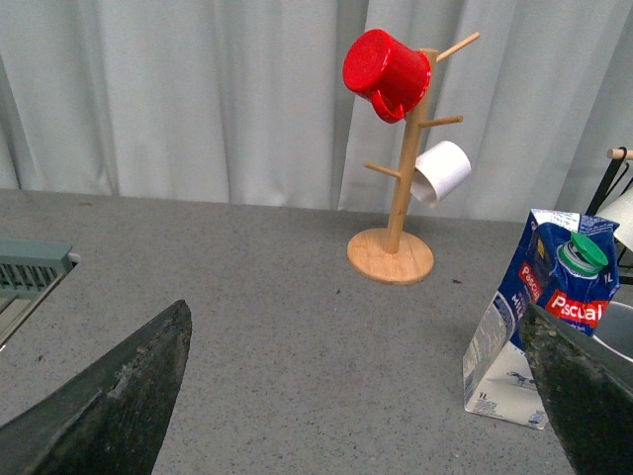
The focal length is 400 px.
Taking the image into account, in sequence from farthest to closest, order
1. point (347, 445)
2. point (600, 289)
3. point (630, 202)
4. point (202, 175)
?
point (202, 175)
point (630, 202)
point (347, 445)
point (600, 289)

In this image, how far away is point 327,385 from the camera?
0.406 metres

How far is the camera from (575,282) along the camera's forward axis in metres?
0.282

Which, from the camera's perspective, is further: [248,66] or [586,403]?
[248,66]

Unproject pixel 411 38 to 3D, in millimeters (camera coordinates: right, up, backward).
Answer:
(139, 296, -566)

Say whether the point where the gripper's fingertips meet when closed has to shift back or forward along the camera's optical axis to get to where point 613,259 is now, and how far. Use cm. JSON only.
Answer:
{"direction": "forward", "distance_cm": 18.1}

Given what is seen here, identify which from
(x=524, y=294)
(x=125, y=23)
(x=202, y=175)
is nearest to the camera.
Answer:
(x=524, y=294)

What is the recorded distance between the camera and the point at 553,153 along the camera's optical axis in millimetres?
648

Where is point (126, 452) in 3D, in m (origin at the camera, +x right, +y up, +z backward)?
(-0.035, -0.039, -0.073)

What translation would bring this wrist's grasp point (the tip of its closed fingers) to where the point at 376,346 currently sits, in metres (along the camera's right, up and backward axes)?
(0.059, -0.100, -0.351)

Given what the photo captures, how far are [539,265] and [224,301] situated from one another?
1.165ft

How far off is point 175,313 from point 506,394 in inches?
14.12

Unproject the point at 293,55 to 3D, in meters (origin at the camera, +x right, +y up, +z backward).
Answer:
(-0.033, 0.274, -0.574)

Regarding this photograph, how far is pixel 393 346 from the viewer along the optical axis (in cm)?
45.5

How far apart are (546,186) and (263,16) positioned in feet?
1.768

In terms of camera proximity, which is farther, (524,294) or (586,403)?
(524,294)

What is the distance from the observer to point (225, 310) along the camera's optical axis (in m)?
0.489

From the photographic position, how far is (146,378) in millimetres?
77

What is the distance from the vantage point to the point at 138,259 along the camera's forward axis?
56.5 cm

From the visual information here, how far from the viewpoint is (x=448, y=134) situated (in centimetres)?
62.2

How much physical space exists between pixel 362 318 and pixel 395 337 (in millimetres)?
48

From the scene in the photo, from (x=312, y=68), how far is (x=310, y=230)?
24.7cm

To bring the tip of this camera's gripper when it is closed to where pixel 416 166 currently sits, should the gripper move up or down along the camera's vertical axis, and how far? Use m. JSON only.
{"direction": "up", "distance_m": 0.119}

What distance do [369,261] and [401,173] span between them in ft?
0.443

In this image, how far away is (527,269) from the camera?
329mm

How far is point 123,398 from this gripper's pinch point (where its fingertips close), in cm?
5.6
